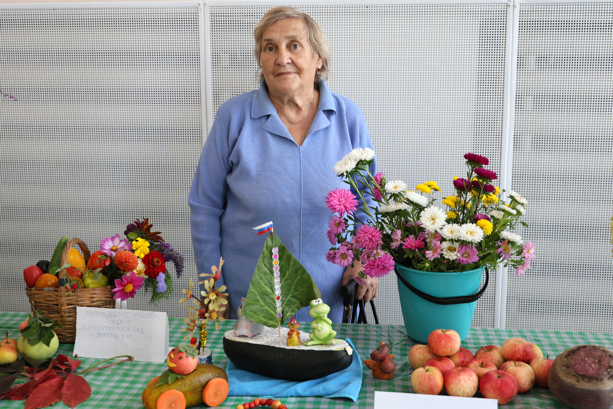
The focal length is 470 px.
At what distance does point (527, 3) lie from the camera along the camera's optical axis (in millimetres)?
2037

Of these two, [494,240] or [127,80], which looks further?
[127,80]

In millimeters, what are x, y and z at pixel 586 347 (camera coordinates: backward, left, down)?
(-893, -540, 275)

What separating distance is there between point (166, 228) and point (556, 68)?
1976 mm

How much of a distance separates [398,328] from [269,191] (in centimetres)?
59

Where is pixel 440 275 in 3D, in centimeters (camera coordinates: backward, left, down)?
(-107, -31, 16)

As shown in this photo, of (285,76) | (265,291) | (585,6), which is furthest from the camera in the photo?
(585,6)

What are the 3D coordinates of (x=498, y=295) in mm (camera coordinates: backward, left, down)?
(-2217, -917, 433)

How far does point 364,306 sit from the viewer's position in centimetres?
173

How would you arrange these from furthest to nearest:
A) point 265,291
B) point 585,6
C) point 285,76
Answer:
point 585,6, point 285,76, point 265,291

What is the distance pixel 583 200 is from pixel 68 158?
2.46m

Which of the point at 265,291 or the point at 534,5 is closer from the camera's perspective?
the point at 265,291

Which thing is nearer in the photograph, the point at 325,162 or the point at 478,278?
the point at 478,278

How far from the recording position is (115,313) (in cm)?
116

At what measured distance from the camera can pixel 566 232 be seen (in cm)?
216

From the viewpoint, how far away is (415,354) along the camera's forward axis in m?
1.03

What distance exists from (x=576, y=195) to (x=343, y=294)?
4.29 ft

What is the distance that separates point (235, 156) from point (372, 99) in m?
0.85

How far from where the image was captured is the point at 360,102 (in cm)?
216

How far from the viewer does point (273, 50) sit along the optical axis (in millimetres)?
1576

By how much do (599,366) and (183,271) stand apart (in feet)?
6.44

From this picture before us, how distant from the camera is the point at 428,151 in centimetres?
217

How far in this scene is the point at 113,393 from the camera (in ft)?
3.34
